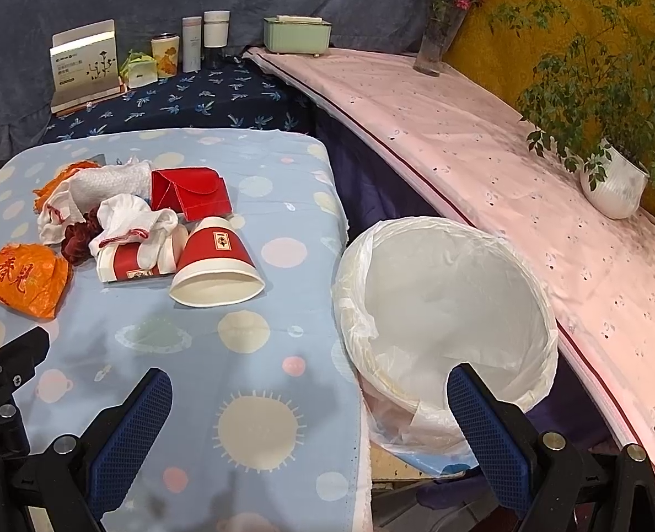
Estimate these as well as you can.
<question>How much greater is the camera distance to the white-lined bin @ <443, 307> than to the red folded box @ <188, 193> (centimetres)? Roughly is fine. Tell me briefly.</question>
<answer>Around 16 centimetres, I think.</answer>
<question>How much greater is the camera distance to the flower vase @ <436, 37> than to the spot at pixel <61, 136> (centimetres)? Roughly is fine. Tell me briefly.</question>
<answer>Around 37 centimetres, I think.</answer>
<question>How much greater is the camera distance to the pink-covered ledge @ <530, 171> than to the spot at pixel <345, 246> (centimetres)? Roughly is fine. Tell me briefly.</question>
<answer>Around 15 centimetres, I think.</answer>
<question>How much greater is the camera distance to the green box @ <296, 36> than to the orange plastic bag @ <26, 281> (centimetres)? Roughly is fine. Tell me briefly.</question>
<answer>Around 56 centimetres, I think.</answer>
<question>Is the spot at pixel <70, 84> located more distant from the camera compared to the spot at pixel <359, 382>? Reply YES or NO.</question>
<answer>YES.</answer>
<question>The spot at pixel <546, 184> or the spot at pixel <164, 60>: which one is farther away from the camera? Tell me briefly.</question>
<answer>The spot at pixel <164, 60>, I'd say.</answer>
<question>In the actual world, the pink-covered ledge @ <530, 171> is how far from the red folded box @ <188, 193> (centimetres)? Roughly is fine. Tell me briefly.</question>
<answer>I get 60 centimetres.</answer>
